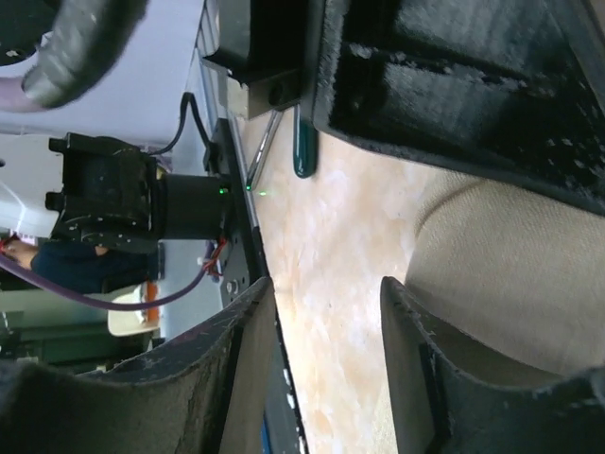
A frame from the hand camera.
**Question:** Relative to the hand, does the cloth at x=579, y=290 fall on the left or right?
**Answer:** Right

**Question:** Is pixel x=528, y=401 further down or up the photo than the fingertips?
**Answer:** Down

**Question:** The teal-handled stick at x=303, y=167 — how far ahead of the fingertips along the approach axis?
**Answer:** Approx. 0.12 m

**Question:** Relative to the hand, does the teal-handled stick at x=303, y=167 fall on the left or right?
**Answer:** Left

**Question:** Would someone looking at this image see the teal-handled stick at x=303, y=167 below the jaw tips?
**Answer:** No

